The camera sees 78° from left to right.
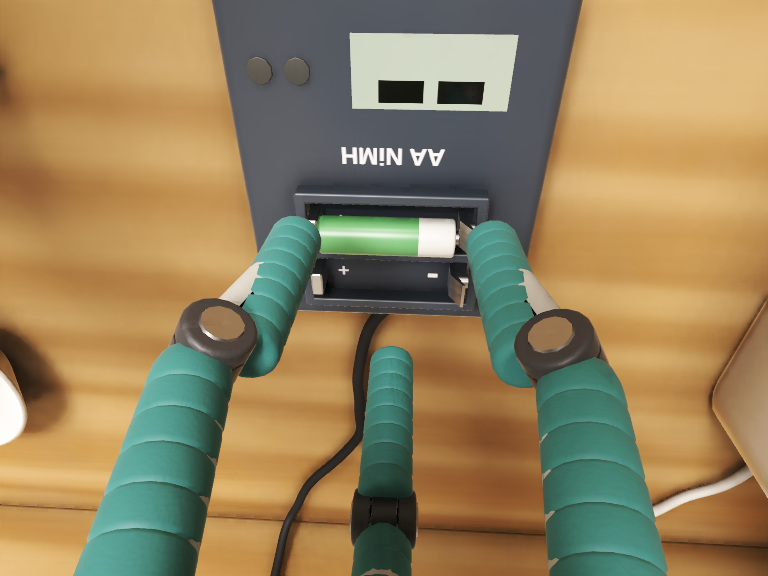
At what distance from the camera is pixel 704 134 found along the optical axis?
7.01 inches

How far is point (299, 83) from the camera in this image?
0.151m

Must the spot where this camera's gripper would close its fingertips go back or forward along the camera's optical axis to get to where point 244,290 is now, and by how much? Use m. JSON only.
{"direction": "back", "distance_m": 0.032}

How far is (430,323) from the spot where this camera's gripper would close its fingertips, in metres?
0.113

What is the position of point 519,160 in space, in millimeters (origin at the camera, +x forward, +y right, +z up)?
(163, 46, 44)

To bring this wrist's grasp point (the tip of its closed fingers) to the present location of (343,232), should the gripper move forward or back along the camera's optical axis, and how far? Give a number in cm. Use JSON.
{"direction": "forward", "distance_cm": 3.9}

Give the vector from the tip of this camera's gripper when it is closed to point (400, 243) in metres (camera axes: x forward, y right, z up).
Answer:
(0.038, 0.004, 0.021)

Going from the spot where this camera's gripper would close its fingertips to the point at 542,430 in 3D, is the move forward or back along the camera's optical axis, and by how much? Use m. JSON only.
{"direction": "back", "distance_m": 0.056}

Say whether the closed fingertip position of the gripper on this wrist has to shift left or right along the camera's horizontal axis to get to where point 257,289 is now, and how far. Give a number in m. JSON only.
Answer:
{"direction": "left", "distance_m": 0.028}

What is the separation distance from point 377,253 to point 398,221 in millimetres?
14

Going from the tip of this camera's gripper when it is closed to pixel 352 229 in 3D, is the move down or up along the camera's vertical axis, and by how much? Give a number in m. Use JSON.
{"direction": "up", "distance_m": 0.026}

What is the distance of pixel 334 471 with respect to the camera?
321 mm

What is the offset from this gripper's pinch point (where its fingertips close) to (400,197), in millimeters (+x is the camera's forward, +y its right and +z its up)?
(35, 4, 37)

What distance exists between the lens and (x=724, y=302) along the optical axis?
0.223 metres

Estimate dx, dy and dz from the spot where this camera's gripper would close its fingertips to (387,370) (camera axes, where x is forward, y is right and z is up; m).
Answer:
(0.014, -0.001, -0.019)

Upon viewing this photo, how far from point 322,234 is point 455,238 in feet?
0.154

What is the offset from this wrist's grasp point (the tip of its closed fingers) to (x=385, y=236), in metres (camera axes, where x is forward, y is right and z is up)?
(0.038, -0.001, 0.024)

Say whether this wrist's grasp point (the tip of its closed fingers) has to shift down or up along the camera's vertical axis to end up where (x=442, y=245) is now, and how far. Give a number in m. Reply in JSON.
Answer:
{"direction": "up", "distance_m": 0.021}

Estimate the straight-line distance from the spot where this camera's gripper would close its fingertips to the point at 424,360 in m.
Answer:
0.131

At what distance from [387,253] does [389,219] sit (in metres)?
0.012
